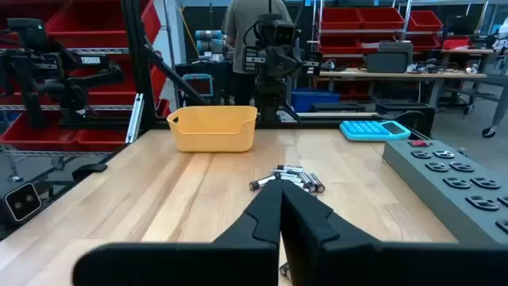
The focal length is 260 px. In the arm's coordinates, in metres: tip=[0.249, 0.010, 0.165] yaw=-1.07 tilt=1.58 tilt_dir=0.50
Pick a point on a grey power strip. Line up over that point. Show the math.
Grey power strip: pixel (461, 191)
Going straight down, the gripper lands: below the image
Gap right in the image ≈ 0.271 m
Gap up in the image ≈ 0.215 m
Image right, in the arm's axes = (cos(yaw), sin(yaw)) = (cos(-1.07), sin(-1.07)) = (0.480, -0.877)
Image up, in the arm's axes = (-sin(yaw), cos(yaw)) = (0.877, 0.480)
Move = gap right × image right + gap up × image up = 0.271 × (0.480, -0.877) + 0.215 × (0.877, 0.480) = (0.319, -0.134) m
Target = tip + move = (0.249, 0.010) + (0.319, -0.134) = (0.568, -0.124) m
Distance to move = √(0.319² + (-0.134)²) = 0.346 m
Lined up before the move (within 0.02 m)? 0.346 ≥ 0.02, so no
